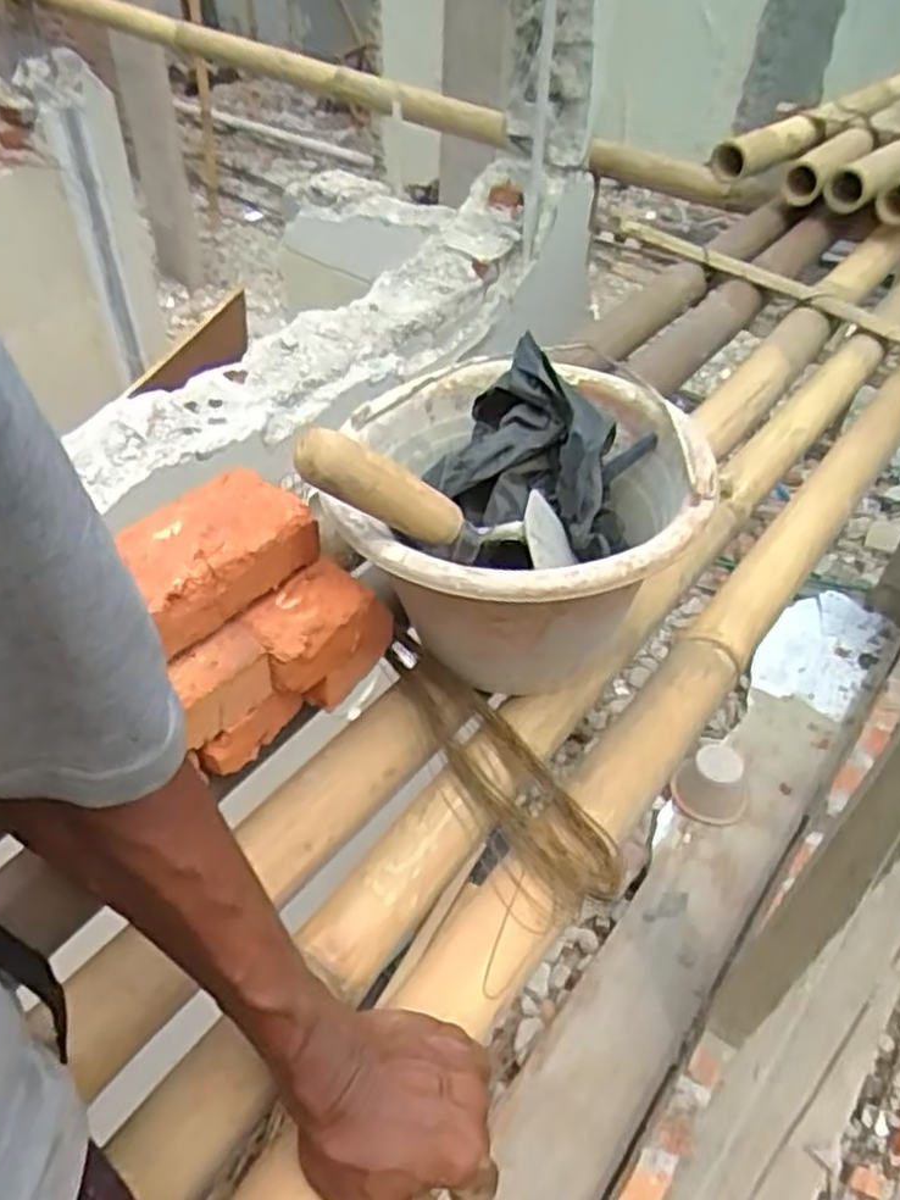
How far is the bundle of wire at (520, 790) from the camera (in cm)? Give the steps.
Opposite edges: (390, 647), (608, 901)
Physical size ≈ 22.7 cm
Size in the image = √((608 - 390)² + (901 - 647)²) = 335 px
Focal length ≈ 860 px
Distance = focal length × physical size / size in the image = 860 × 22.7 / 335 = 58.3 cm
